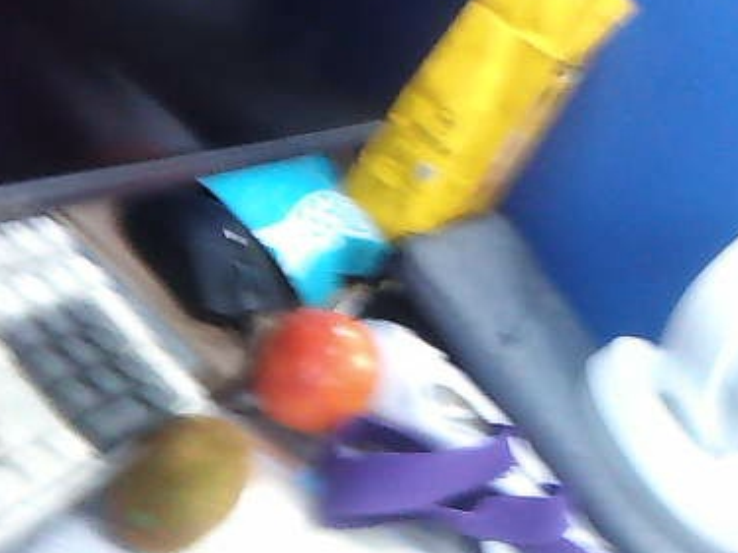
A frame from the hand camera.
Seen from the camera, the surface at (369, 386) lies at a depth of twenty-one inches.
Between the surface at (276, 170) and the surface at (315, 489), the greater distance from the camera belongs to the surface at (276, 170).
The vector from the surface at (132, 426) to the surface at (402, 384) has a length of seven inches.
